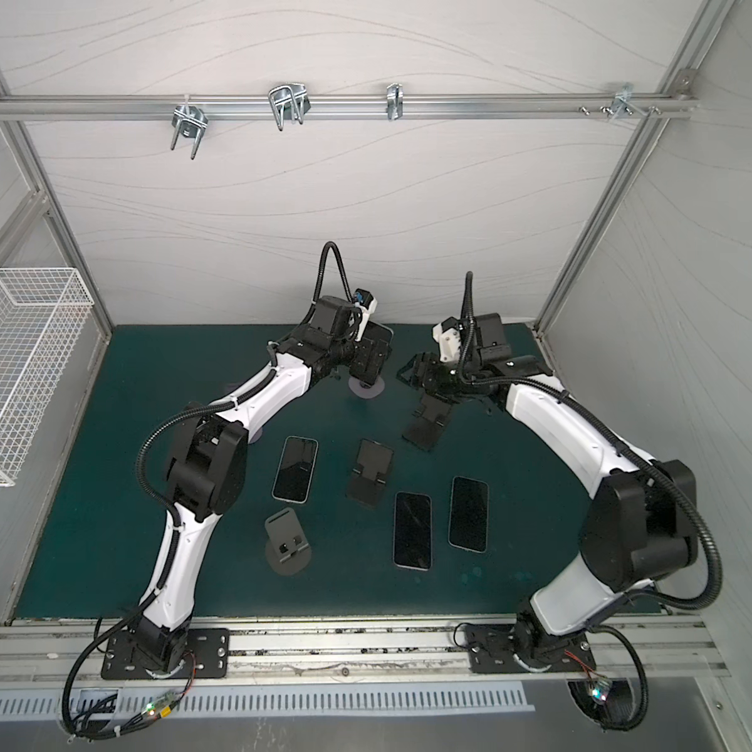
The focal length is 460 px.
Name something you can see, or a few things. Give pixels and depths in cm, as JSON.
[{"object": "white centre phone", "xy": [282, 487], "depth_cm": 93.4}, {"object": "dark centre stand", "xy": [369, 476], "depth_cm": 91.5}, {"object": "dark angular stand", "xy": [425, 430], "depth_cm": 102.0}]
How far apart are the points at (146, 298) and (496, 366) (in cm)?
90.3
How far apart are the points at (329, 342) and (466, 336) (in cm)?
21.9
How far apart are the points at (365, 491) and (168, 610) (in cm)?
44.1
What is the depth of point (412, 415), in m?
1.011
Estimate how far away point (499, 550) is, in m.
0.860
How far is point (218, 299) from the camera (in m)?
1.199
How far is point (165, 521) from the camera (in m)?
0.615
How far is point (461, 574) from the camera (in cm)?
83.5
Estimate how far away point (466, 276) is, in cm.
71.8
